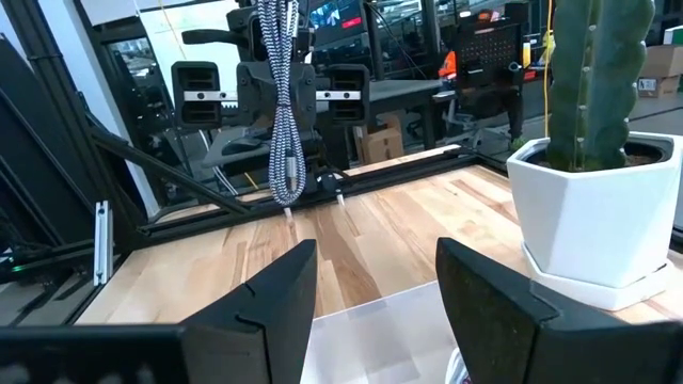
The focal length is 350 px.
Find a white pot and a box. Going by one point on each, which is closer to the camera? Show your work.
White pot: at (596, 214), depth ≈ 29.8 cm
Box: at (663, 65), depth ≈ 408.3 cm
Compare the depths: 29.8 < 408.3
Closer to the camera: white pot
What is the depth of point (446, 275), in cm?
9.5
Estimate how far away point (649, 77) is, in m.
4.246
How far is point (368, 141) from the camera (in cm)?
342.7
